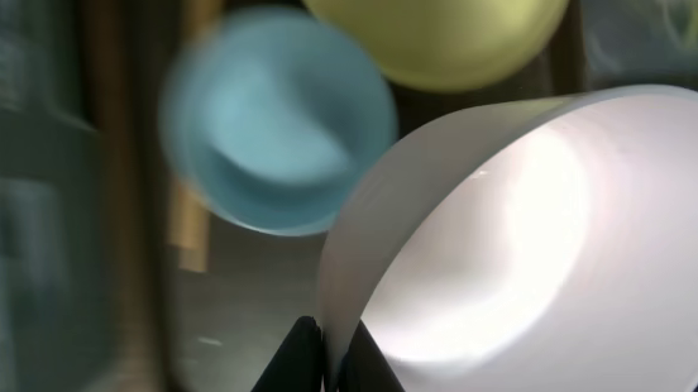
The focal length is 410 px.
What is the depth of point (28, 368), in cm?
17.6
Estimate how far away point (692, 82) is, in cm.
28.8
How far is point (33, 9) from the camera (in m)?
0.208
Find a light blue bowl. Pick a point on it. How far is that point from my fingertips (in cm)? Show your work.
Where the fingertips would meet: pixel (319, 341), depth ≈ 9.5 cm
Light blue bowl: pixel (278, 119), depth ≈ 26.5 cm
Forward = object depth - fingertip depth = 26.5 - 9.5 = 17.0 cm
Right of the fingertips ≈ -2.8 cm
Down from the fingertips ≈ -8.3 cm
Total distance = √(forward² + right² + down²) = √(17.0² + (-2.8)² + (-8.3)²) = 19.1 cm
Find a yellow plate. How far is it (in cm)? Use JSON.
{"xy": [453, 24], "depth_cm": 27.6}
